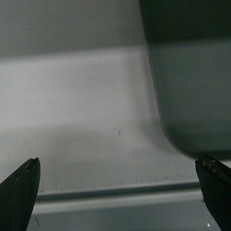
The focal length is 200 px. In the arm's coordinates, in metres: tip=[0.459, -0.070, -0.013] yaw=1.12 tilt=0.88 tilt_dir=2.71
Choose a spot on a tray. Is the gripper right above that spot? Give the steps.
Tray: at (200, 81)
Going straight down, the gripper lands at: (114, 171)
Error right in the picture ≈ 0.077 m
Error up in the picture ≈ 0.072 m
Picture right, in the arm's axes = (cos(yaw), sin(yaw)) = (cos(1.12), sin(1.12)) = (0.436, 0.900)
Picture up, in the arm's axes = (-sin(yaw), cos(yaw)) = (-0.900, 0.436)
Move = error right · picture right + error up · picture up = 0.077 · (0.436, 0.900) + 0.072 · (-0.900, 0.436) = (-0.031, 0.101) m
Goal = tip + move = (0.459, -0.070) + (-0.031, 0.101) = (0.428, 0.031) m
Length of the move = √((-0.031)² + 0.101²) = 0.106 m
Lined up (within 0.02 m)? 0.106 ≥ 0.02, so no
